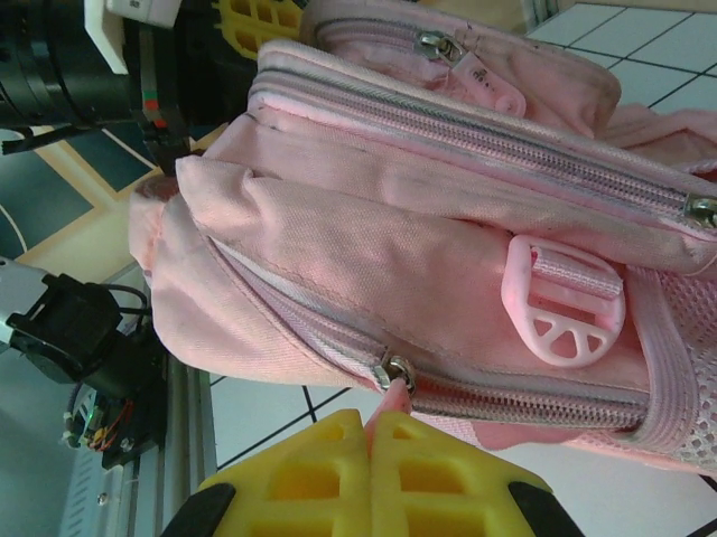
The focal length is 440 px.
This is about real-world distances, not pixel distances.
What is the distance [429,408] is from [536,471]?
18.9 cm

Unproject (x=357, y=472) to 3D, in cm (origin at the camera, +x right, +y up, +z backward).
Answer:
(0.0, -3.0, -6.6)

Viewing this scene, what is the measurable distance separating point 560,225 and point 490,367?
5.1 centimetres

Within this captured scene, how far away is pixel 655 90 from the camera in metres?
0.462

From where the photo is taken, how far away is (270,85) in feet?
0.517

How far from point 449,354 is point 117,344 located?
43.4cm

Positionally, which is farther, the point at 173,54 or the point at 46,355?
the point at 46,355

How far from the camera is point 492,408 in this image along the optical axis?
0.427 ft

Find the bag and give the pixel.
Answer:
(448, 224)

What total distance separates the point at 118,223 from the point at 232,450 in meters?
0.493

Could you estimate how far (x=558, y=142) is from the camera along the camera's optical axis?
137 millimetres

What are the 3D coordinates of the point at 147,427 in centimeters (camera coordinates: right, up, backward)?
(-21.3, -15.6, -44.3)

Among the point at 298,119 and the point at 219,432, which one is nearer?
the point at 298,119

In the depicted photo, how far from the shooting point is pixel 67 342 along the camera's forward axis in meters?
0.413

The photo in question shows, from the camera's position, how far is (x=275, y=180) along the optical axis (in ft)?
0.483

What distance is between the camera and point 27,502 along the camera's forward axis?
0.475m

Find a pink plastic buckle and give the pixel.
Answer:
[562, 303]

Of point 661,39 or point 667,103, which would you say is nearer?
point 667,103

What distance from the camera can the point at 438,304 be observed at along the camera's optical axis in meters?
0.137
